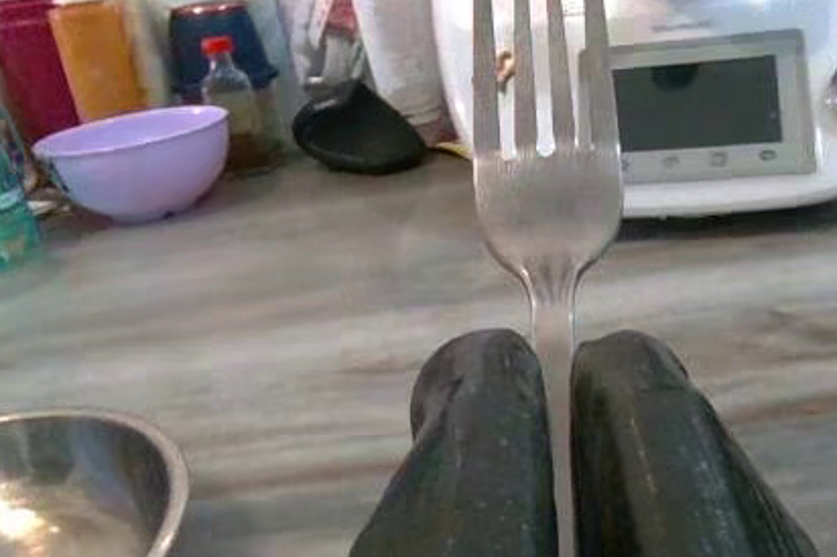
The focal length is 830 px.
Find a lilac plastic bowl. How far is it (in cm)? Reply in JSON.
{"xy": [139, 165], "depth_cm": 56.3}
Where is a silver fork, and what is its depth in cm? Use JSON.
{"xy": [545, 206], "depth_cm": 12.6}
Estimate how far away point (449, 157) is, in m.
0.653
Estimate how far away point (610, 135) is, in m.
0.131
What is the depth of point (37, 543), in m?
0.250
